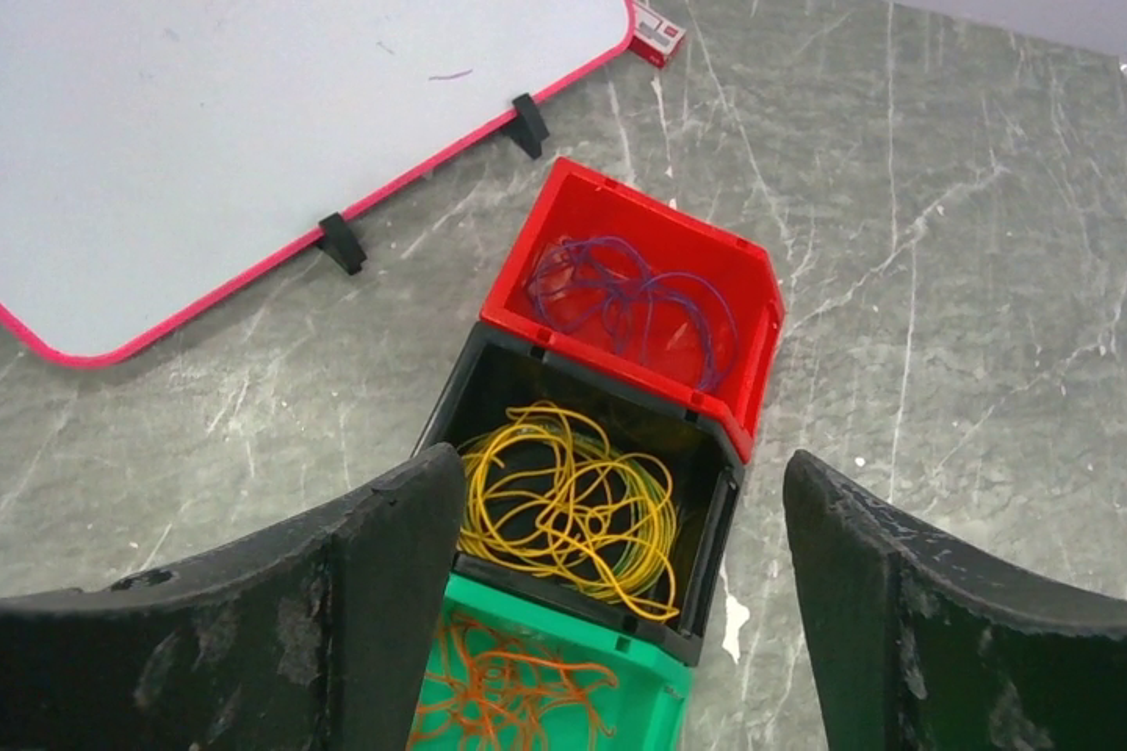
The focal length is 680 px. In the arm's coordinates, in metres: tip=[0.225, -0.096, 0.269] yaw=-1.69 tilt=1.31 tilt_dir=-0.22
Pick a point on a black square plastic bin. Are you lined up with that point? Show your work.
Black square plastic bin: at (511, 374)
Spot straight below the gripper: (502, 565)
Offset right in the picture ≈ -0.002 m
Offset up in the picture ≈ 0.103 m
Picture right, in the arm's axes = (cos(yaw), sin(yaw)) = (cos(-1.69), sin(-1.69)) = (-0.119, -0.993)
Picture up, in the arm's axes = (-sin(yaw), cos(yaw)) = (0.993, -0.119)
Move = offset right * picture right + offset up * picture up = -0.002 * (-0.119, -0.993) + 0.103 * (0.993, -0.119) = (0.103, -0.010) m
Goal = tip + move = (0.225, -0.096) + (0.103, -0.010) = (0.328, -0.106) m
Length of the move = sqrt(0.103^2 + (-0.010)^2) = 0.103 m
Lined up (within 0.02 m)? 0.103 >= 0.02, so no
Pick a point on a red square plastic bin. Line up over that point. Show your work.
Red square plastic bin: at (681, 340)
Spot straight below the gripper: (502, 565)
Offset right in the picture ≈ 0.117 m
Offset up in the picture ≈ 0.167 m
Picture right, in the arm's axes = (cos(yaw), sin(yaw)) = (cos(-1.69), sin(-1.69)) = (-0.119, -0.993)
Picture up, in the arm's axes = (-sin(yaw), cos(yaw)) = (0.993, -0.119)
Move = offset right * picture right + offset up * picture up = 0.117 * (-0.119, -0.993) + 0.167 * (0.993, -0.119) = (0.152, -0.136) m
Goal = tip + move = (0.225, -0.096) + (0.152, -0.136) = (0.377, -0.232) m
Length of the move = sqrt(0.152^2 + (-0.136)^2) = 0.204 m
Lined up already (within 0.02 m)? 0.204 >= 0.02, so no
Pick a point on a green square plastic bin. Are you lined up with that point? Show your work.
Green square plastic bin: at (639, 707)
Spot straight below the gripper: (502, 565)
Offset right in the picture ≈ 0.084 m
Offset up in the picture ≈ -0.062 m
Picture right, in the arm's axes = (cos(yaw), sin(yaw)) = (cos(-1.69), sin(-1.69)) = (-0.119, -0.993)
Picture up, in the arm's axes = (-sin(yaw), cos(yaw)) = (0.993, -0.119)
Move = offset right * picture right + offset up * picture up = 0.084 * (-0.119, -0.993) + (-0.062) * (0.993, -0.119) = (-0.072, -0.076) m
Goal = tip + move = (0.225, -0.096) + (-0.072, -0.076) = (0.153, -0.172) m
Length of the move = sqrt((-0.072)^2 + (-0.076)^2) = 0.105 m
Lined up (within 0.02 m)? 0.105 >= 0.02, so no
